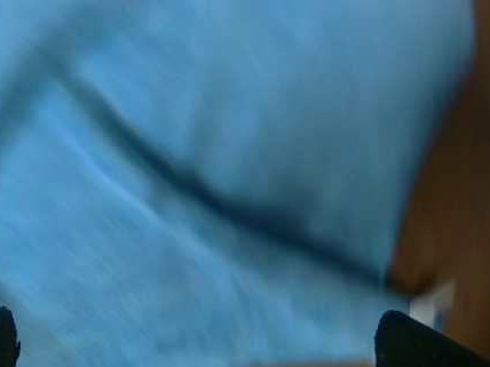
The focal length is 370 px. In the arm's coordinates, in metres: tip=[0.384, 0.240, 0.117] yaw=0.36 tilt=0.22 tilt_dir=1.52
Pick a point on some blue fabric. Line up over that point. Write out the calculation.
Blue fabric: at (167, 146)
Going straight down, the gripper lands at: (172, 215)
Offset right in the picture ≈ -0.002 m
Offset up in the picture ≈ 0.039 m
Picture right, in the arm's axes = (cos(yaw), sin(yaw)) = (cos(0.36), sin(0.36)) = (0.936, 0.352)
Picture up, in the arm's axes = (-sin(yaw), cos(yaw)) = (-0.352, 0.936)
Move = offset right × picture right + offset up × picture up = -0.002 × (0.936, 0.352) + 0.039 × (-0.352, 0.936) = (-0.016, 0.036) m
Target = tip + move = (0.384, 0.240) + (-0.016, 0.036) = (0.368, 0.276) m
Distance to move = √((-0.016)² + 0.036²) = 0.039 m
Lined up before moving (within 0.02 m)? 0.039 ≥ 0.02, so no
